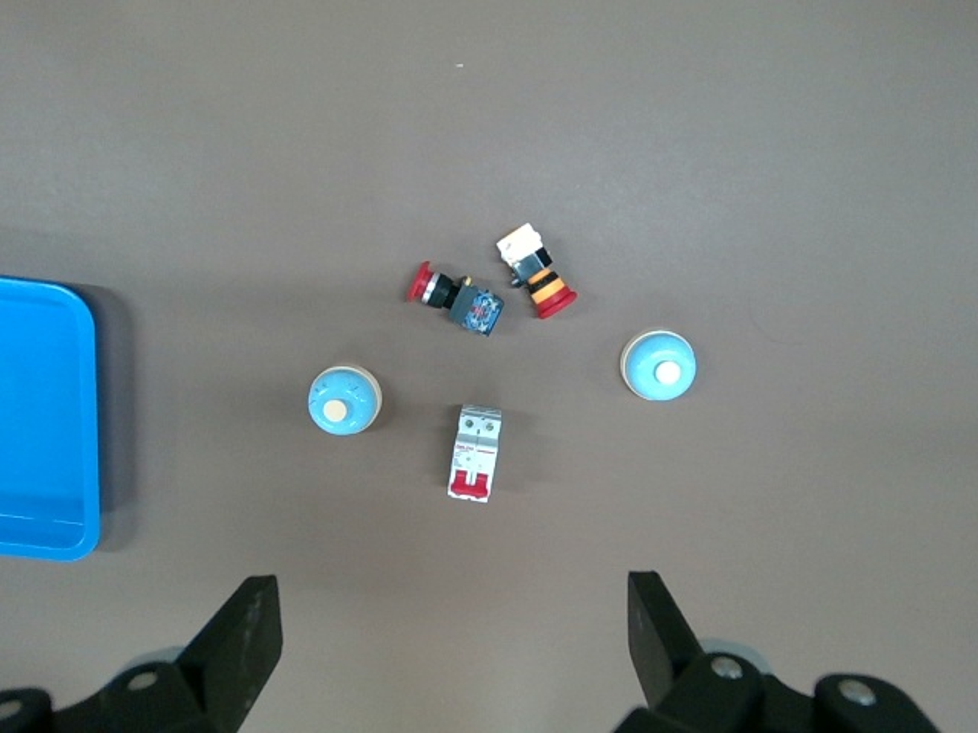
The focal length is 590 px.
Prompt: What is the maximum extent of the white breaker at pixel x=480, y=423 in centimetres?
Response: 8.1 centimetres.

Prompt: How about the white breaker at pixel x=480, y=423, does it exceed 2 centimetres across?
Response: Yep.

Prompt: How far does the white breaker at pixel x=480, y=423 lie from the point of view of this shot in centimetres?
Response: 50.7 centimetres.

